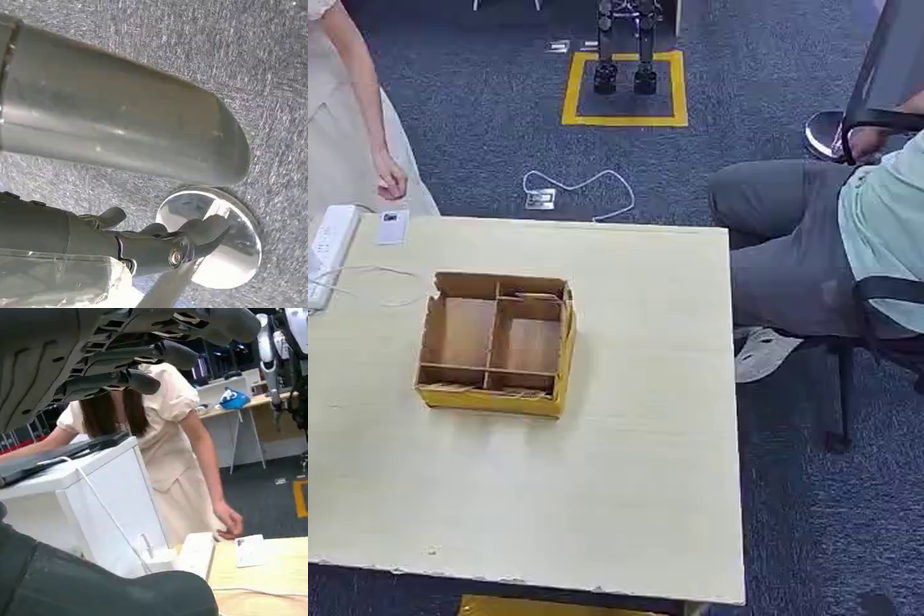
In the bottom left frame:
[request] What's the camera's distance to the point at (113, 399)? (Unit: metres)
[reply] 0.793 metres
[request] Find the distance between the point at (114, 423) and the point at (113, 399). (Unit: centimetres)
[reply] 6.6 centimetres
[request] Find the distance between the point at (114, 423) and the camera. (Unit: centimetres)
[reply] 80.2 centimetres
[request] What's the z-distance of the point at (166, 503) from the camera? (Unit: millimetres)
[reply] 826 millimetres
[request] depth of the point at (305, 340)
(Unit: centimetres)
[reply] 139.9 centimetres
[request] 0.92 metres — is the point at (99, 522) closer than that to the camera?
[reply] yes
